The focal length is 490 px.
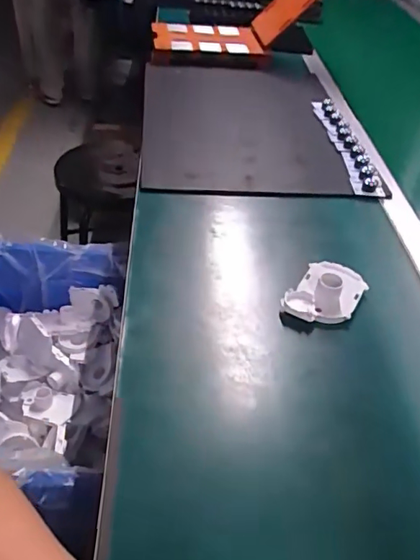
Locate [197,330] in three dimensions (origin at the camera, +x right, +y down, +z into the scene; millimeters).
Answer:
(-13, 52, 497)

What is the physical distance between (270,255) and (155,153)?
81.7 centimetres

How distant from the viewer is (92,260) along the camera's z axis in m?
0.805

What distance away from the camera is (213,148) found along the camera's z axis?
120.9 cm

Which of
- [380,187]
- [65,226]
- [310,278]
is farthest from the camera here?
[65,226]

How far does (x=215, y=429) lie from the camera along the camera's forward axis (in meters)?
0.431

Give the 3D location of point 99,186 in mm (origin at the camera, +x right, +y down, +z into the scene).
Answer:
(-254, -215, 1143)

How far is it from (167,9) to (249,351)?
1.066 meters

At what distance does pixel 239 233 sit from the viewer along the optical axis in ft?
2.083

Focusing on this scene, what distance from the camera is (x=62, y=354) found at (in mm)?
800

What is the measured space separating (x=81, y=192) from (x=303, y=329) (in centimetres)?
80.6

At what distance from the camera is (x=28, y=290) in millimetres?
843

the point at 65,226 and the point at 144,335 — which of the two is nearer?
the point at 144,335

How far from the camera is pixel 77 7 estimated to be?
6.306 ft

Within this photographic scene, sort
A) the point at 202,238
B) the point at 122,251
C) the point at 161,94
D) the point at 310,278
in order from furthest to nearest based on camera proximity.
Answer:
the point at 161,94
the point at 122,251
the point at 202,238
the point at 310,278

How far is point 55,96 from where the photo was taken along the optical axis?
2374 millimetres

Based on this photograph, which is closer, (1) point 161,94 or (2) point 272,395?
(2) point 272,395

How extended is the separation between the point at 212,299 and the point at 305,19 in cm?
104.0

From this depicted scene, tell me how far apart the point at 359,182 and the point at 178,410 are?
445mm

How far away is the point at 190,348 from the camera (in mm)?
480

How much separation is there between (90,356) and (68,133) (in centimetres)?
155.2

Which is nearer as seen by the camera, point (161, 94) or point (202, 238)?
point (202, 238)

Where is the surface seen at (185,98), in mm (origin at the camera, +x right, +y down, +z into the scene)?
(-53, -393, 1082)
